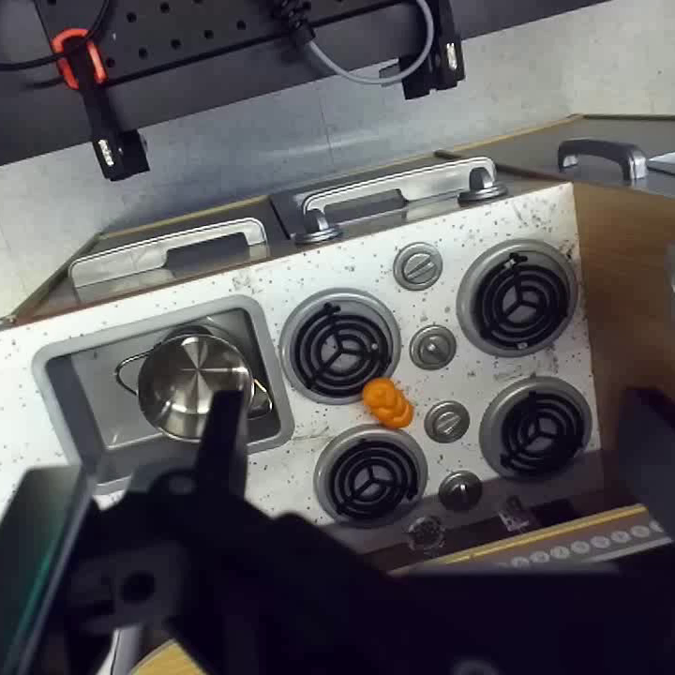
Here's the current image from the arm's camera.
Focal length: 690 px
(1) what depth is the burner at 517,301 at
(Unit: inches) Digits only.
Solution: 29.4
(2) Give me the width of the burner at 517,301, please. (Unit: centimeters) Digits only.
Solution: 12.8
